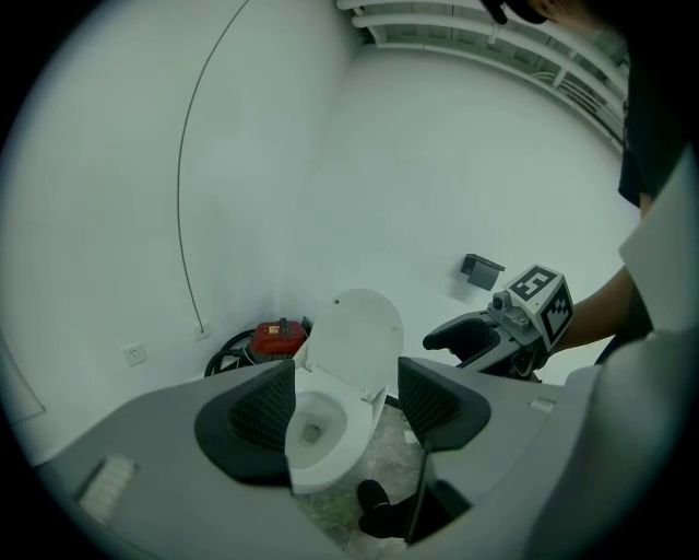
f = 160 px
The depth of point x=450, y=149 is 0.672 m.
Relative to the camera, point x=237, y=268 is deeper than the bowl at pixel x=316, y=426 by 0.158 m.
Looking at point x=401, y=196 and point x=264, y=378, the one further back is point x=401, y=196.
